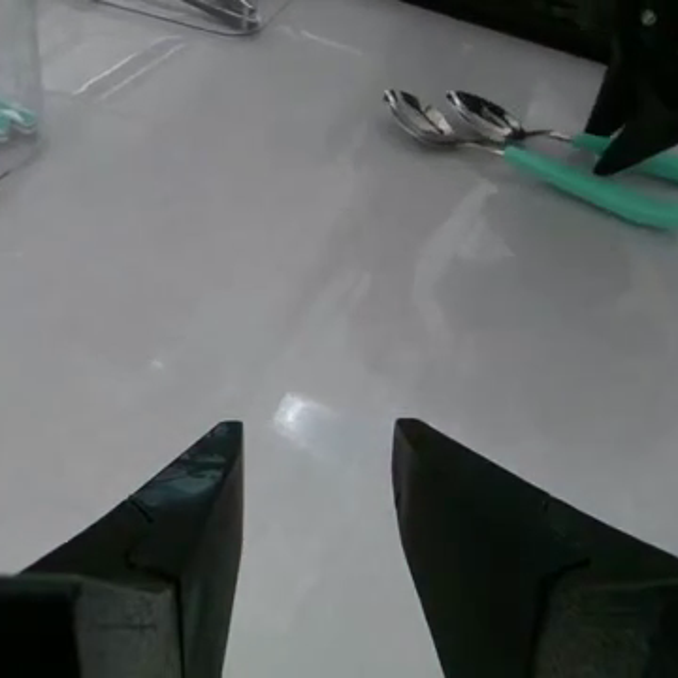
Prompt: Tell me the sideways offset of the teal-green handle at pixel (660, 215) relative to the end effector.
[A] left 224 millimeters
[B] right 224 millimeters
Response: B

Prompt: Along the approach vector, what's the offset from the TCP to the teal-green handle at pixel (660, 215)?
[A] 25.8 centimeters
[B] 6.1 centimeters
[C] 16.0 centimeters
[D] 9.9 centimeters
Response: A

